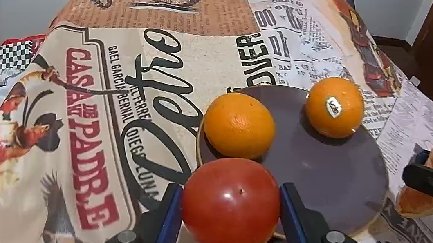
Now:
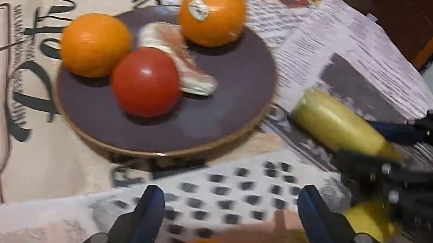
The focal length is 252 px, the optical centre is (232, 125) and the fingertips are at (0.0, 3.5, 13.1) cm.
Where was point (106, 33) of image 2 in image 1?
[258, 121]
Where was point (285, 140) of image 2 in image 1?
[388, 223]
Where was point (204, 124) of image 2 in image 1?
[339, 214]
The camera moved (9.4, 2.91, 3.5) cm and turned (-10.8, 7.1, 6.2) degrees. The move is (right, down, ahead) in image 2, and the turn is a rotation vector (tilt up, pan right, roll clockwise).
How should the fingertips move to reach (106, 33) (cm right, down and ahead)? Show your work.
Match in image 1: (258, 121)
Lens distortion: too large to triangulate
Estimated depth ≈ 17.0 cm
Right of the camera ≈ -10.0 cm
Down from the camera ≈ -7.2 cm
From the fingertips = (right, down, depth) - fingertips = (-10.0, -7.2, 17.0) - (0.0, 3.5, 13.1) = (-10.0, -10.7, 3.9) cm
Is that point where the fingertips would close? no
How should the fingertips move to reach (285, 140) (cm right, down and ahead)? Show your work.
Match in image 1: (388, 223)
Lens distortion: too large to triangulate
Estimated depth ≈ 19.9 cm
Right of the camera = (x - centre x) × depth / focal length = (285 - 232) × 19.9 / 252 = 4.2 cm
Down from the camera = (y - centre y) × depth / focal length = (140 - 125) × 19.9 / 252 = 1.2 cm
From the fingertips = (right, down, depth) - fingertips = (4.2, 1.2, 19.9) - (0.0, 3.5, 13.1) = (4.2, -2.3, 6.8) cm
Is that point where the fingertips would close? no
